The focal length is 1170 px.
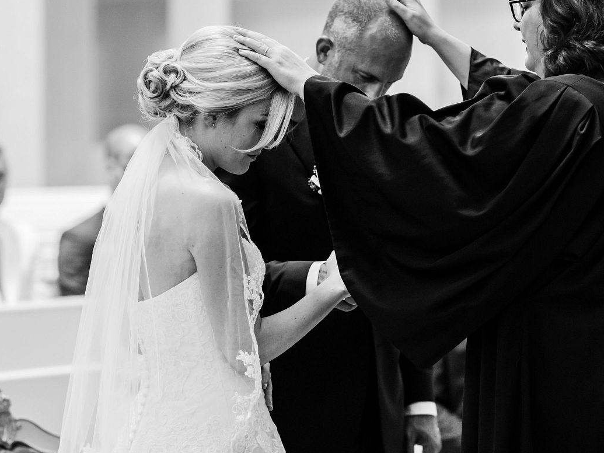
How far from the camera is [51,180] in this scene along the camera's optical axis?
1111cm

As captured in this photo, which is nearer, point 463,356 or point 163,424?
point 163,424

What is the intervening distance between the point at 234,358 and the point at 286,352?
0.62m

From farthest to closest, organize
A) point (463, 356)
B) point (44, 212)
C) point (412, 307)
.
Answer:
point (44, 212)
point (463, 356)
point (412, 307)

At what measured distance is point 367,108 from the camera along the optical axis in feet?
8.27

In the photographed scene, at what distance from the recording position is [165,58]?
2636 mm

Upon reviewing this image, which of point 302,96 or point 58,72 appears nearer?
point 302,96

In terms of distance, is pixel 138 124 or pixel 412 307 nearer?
pixel 412 307

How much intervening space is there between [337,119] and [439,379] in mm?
2845

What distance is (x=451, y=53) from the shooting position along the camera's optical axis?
3065mm

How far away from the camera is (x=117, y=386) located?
105 inches

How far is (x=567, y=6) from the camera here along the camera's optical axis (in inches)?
102

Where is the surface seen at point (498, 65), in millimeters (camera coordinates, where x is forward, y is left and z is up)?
(3053, -505, 414)

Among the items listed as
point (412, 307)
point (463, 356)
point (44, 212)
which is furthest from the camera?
point (44, 212)

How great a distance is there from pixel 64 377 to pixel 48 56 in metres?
6.33

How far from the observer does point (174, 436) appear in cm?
252

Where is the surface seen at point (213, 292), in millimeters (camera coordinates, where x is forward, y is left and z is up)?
(2502, 190, -142)

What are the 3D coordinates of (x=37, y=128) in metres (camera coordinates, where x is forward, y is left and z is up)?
(10.75, 2.44, 0.90)

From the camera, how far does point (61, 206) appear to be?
10.6m

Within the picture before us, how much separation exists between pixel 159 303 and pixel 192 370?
0.17 m

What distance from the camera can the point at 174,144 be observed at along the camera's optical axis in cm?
262

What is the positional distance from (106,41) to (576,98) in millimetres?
9904

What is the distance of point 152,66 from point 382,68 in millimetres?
757
